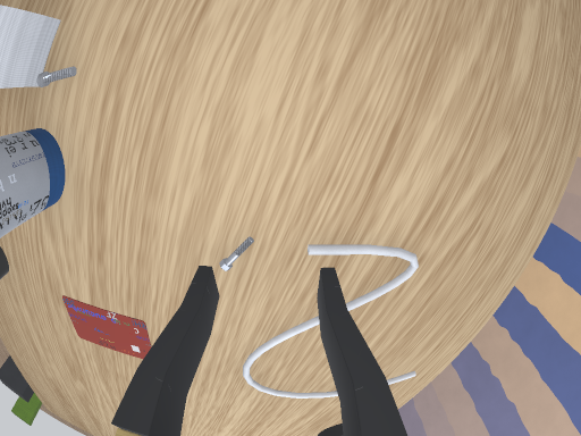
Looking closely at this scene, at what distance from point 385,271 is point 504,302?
0.944 ft

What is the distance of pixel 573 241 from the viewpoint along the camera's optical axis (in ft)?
0.62

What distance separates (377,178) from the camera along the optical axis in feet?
0.43

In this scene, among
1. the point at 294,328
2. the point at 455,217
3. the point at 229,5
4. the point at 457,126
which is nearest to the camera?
the point at 229,5

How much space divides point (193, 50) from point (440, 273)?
20.1 centimetres

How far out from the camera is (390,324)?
17.5cm

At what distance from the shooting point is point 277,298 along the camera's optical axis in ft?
0.52

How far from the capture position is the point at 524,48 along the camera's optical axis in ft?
0.32

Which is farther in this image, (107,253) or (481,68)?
(107,253)

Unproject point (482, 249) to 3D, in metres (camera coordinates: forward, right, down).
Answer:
(0.155, 0.141, 0.023)

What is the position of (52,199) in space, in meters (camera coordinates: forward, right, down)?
(0.114, -0.147, -0.012)

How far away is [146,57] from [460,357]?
0.50m

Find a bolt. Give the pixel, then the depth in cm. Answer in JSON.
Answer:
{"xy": [49, 77], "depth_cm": 8.8}

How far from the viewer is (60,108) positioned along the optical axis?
0.10 metres

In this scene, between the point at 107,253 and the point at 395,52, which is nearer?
the point at 395,52

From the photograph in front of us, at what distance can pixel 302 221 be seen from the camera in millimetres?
139

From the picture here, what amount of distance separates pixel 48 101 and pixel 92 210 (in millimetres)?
78

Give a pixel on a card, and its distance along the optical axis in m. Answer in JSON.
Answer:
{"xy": [109, 328], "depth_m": 0.167}

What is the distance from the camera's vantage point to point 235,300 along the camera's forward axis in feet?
0.52
